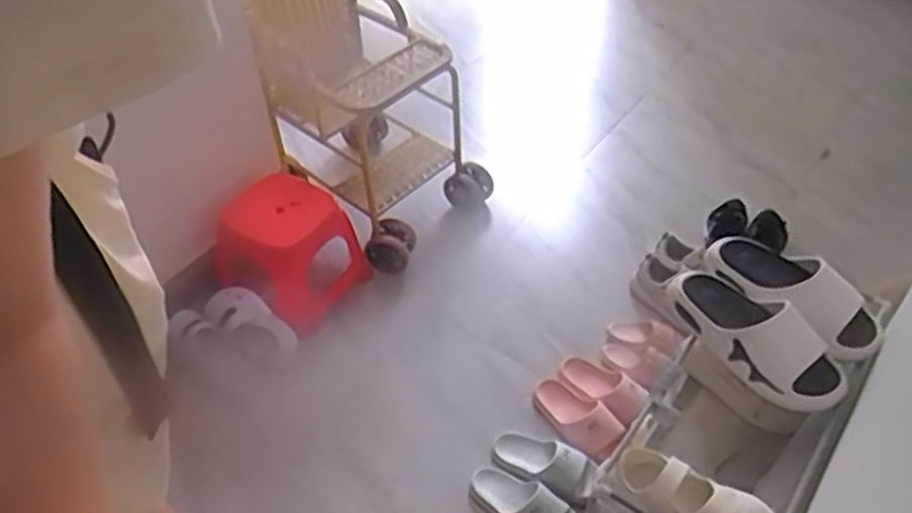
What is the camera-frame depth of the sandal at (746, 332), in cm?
125.3
